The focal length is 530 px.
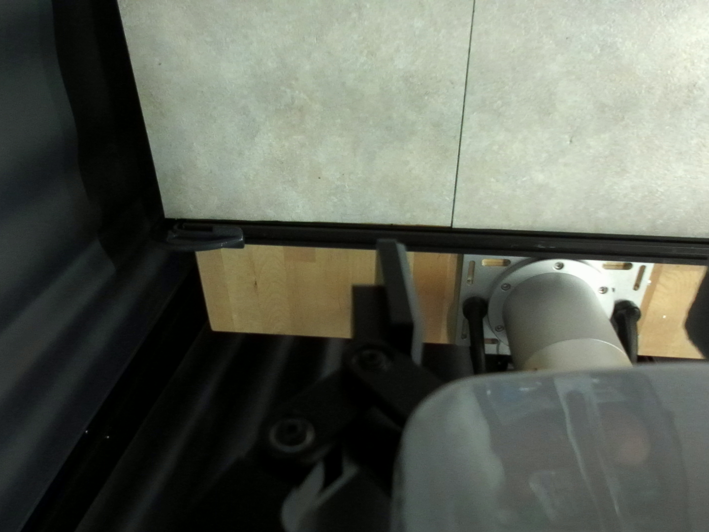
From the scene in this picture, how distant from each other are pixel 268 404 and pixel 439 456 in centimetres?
78.7

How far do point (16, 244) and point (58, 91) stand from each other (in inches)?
6.85

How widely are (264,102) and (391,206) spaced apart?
0.514 ft

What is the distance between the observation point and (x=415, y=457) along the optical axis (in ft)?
0.238

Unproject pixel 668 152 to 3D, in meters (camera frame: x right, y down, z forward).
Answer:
(0.273, -0.099, 0.480)

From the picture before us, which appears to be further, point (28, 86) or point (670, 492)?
point (28, 86)

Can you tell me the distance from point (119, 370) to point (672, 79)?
830mm

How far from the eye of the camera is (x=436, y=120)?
1.577 feet

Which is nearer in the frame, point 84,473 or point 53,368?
point 53,368

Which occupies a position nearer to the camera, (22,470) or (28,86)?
(28,86)

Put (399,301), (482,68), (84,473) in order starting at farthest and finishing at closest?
(84,473), (482,68), (399,301)

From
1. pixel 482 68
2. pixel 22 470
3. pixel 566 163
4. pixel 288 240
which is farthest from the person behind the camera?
pixel 22 470

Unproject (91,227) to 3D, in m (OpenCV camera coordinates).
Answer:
(-0.355, -0.052, 0.696)

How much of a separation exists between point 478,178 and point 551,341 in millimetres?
163

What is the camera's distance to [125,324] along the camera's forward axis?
849 millimetres

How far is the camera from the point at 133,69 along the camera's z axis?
0.474 meters

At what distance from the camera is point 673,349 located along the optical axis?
0.586m

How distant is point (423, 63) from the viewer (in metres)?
0.456

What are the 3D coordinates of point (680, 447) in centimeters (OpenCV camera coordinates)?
(4.2, 2.3, 7.1)

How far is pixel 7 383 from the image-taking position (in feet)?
1.913

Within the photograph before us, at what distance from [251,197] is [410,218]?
162 mm

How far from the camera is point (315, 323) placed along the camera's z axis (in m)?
0.622

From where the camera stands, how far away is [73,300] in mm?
682
